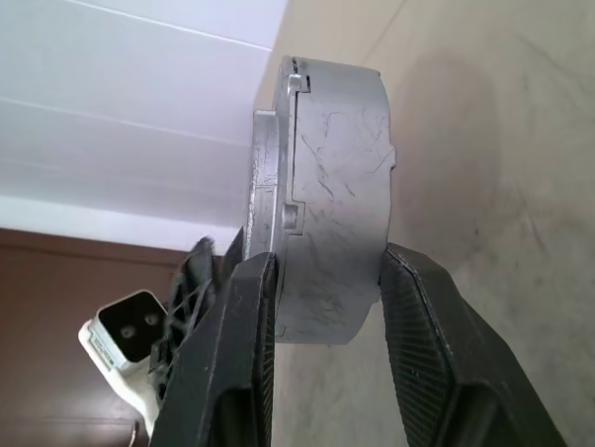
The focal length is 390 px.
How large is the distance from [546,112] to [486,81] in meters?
0.031

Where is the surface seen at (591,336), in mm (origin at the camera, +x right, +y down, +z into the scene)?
(68, 26, 91)

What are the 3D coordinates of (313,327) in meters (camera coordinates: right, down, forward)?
(0.004, 0.028, 0.104)

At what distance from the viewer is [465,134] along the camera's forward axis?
0.142m

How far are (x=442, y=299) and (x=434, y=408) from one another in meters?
0.018

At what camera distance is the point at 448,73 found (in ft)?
0.510

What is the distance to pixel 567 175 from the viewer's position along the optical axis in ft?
0.332

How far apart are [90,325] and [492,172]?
0.236 metres

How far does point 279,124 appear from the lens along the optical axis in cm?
10.7

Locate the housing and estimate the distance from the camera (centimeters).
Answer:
[323, 197], 9.2 centimeters

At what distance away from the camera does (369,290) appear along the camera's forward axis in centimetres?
9.8

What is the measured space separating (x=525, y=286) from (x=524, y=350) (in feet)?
0.058

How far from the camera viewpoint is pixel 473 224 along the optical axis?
133 mm

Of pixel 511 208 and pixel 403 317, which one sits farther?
pixel 511 208

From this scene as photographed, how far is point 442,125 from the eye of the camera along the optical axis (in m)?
0.156

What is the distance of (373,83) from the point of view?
0.353ft
